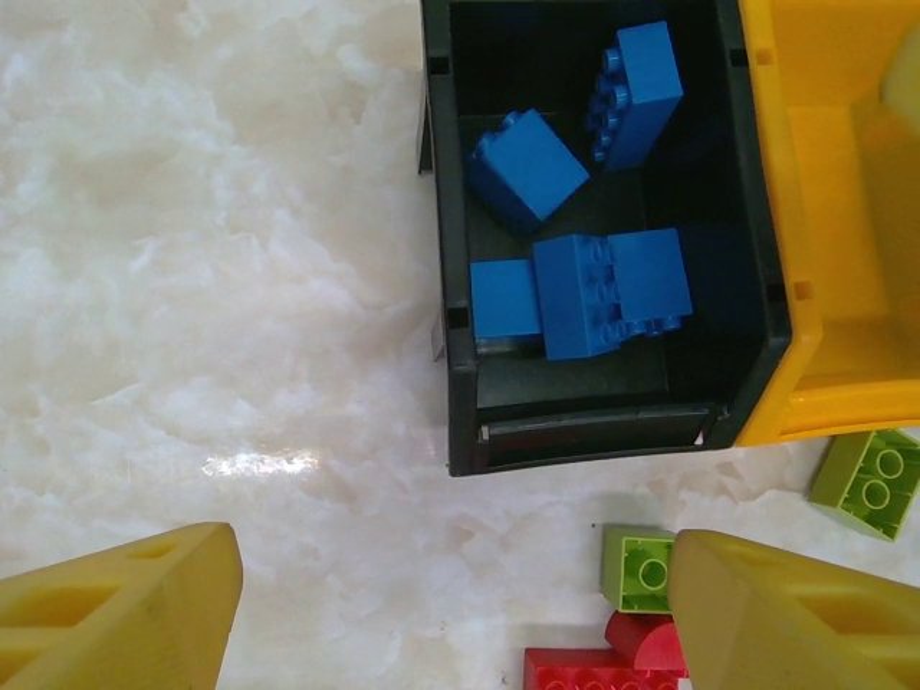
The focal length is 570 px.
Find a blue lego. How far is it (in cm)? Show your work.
Location: (522, 171)
Edge pixels: (488, 133), (556, 209)
Apparent span = √((556 − 488)² + (209 − 133)²) = 102 px
Physical span ≈ 4.4 cm
Distance = focal length × physical span ÷ apparent span = 570 × 4.4 ÷ 102 = 24.6 cm
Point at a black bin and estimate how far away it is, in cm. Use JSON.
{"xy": [682, 388], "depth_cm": 25.4}
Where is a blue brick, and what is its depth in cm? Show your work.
Location: (506, 312)
Edge pixels: (503, 260), (508, 336)
Apparent span = √((508 − 503)² + (336 − 260)²) = 76 px
Physical span ≈ 3.1 cm
Distance = focal length × physical span ÷ apparent span = 570 × 3.1 ÷ 76 = 23.2 cm
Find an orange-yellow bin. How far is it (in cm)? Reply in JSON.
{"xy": [841, 157], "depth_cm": 29.1}
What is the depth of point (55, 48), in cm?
26.2
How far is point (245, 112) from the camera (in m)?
0.267
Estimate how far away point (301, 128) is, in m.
0.269
